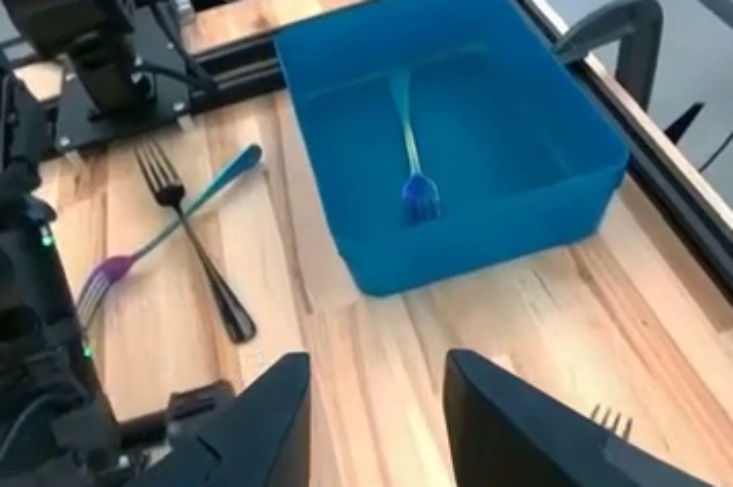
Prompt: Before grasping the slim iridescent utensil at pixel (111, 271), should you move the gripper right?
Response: no

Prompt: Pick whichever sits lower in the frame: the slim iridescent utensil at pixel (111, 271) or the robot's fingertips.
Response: the robot's fingertips

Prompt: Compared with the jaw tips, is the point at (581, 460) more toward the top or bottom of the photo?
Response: bottom

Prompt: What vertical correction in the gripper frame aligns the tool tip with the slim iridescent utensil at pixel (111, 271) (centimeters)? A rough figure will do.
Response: 12 centimeters down

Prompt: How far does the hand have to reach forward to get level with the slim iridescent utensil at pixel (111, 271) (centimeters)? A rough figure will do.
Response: about 36 centimeters

